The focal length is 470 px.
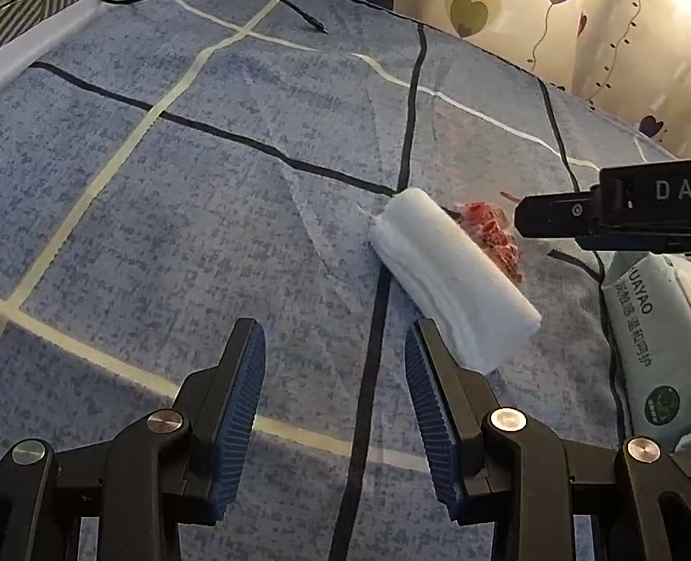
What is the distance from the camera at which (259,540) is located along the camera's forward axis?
15.5 cm

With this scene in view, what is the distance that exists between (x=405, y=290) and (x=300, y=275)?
0.06 m

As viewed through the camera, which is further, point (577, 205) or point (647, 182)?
point (577, 205)

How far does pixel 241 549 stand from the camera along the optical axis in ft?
0.50

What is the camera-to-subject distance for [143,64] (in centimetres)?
28.0

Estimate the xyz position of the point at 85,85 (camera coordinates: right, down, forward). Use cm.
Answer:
(-17.1, -12.3, 25.1)

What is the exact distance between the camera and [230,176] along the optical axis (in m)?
0.25

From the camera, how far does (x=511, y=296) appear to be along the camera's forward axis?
0.721ft

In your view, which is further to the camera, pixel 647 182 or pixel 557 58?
pixel 557 58

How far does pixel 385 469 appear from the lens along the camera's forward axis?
18.7 cm

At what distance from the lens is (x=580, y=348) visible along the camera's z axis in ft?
0.86

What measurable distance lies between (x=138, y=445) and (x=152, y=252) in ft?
0.50

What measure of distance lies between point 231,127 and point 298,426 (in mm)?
186

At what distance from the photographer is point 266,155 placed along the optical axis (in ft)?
0.88

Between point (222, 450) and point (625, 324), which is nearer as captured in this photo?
point (222, 450)

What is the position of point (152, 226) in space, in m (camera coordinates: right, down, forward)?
(-0.096, -0.025, 0.216)

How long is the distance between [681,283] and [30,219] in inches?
14.74
